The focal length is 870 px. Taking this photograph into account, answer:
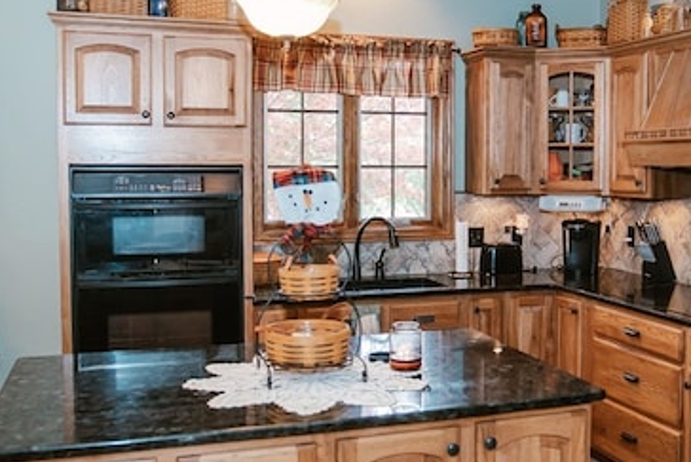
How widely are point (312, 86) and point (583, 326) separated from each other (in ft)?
6.55

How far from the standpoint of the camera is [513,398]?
7.86 ft

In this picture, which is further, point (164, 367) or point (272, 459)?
point (164, 367)

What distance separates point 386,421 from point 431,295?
2.40 meters

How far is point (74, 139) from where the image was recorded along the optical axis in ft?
13.7

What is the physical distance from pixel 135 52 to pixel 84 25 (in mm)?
246

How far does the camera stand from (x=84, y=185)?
13.7 ft

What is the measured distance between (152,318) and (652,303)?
7.79 feet

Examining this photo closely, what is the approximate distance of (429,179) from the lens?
17.4 ft

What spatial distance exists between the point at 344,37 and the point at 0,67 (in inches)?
70.5

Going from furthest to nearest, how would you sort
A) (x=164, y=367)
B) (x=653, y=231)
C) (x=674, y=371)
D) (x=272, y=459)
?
(x=653, y=231)
(x=674, y=371)
(x=164, y=367)
(x=272, y=459)

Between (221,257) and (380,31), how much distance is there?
5.60 feet

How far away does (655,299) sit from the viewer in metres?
4.13

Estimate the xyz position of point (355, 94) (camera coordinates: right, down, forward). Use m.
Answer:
(0.06, -0.79, 5.02)

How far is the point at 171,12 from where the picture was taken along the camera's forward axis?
435cm

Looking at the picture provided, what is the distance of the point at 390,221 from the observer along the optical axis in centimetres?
526

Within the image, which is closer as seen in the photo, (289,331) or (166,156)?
(289,331)

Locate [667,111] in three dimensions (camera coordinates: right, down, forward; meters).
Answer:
(1.61, -0.60, 4.20)

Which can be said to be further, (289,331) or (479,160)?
(479,160)

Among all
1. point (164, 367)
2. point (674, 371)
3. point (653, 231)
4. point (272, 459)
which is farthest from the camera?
point (653, 231)

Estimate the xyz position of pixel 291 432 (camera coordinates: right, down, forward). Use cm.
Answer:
(-13, 51, 224)

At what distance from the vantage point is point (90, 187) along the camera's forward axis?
4194 millimetres

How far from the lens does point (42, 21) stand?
13.6 feet
